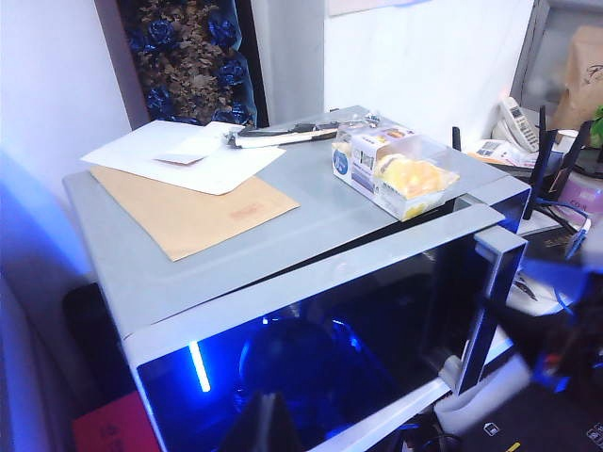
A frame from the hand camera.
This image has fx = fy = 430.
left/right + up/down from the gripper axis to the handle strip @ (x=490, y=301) 19.4 centimeters right, 20.4 centimeters down
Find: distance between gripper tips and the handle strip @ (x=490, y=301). About 40.3 centimeters
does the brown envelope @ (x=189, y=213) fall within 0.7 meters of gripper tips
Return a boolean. True
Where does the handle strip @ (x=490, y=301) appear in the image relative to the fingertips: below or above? Above
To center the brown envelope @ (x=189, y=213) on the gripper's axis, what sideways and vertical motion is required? 11.7 centimeters left, 12.1 centimeters down
